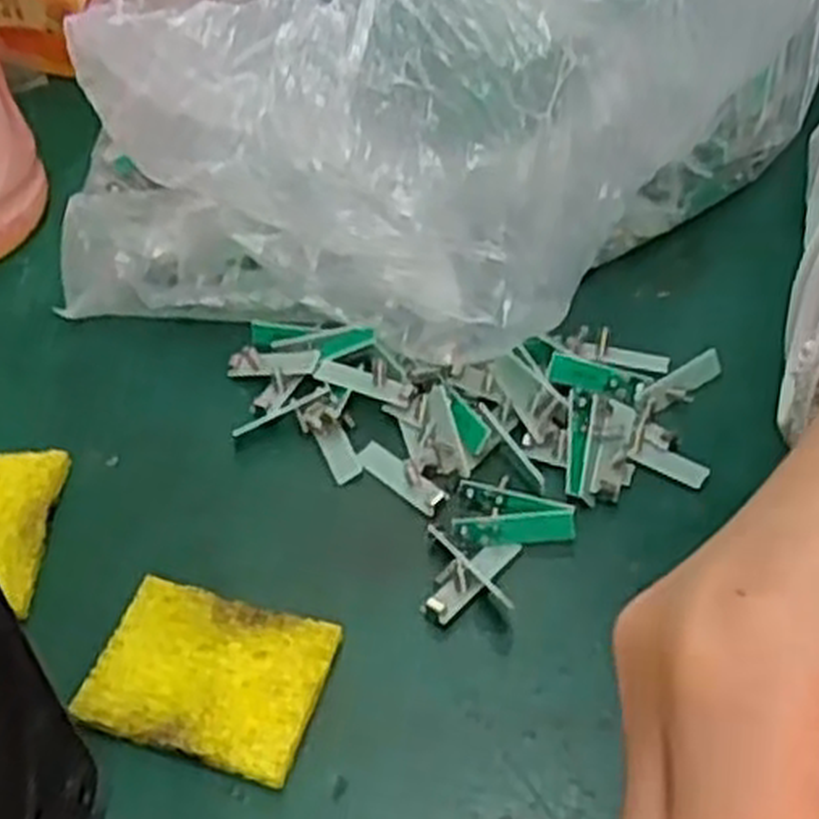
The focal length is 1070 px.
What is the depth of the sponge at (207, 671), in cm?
26.3
